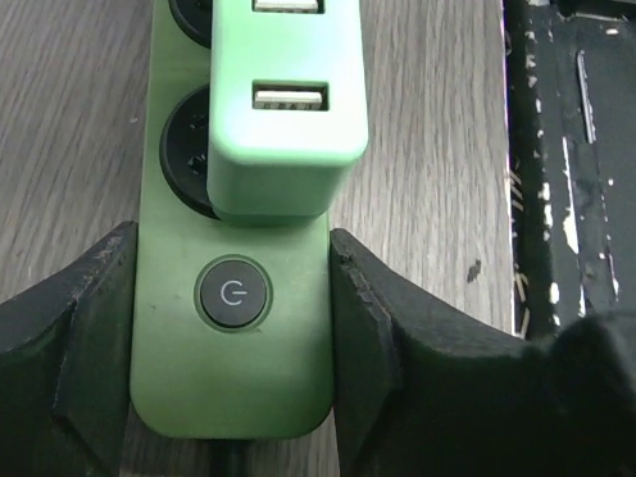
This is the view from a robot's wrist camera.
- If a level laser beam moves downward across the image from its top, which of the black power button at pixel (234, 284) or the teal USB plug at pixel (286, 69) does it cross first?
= the teal USB plug
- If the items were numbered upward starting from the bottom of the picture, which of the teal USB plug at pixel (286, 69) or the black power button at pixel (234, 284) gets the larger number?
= the teal USB plug
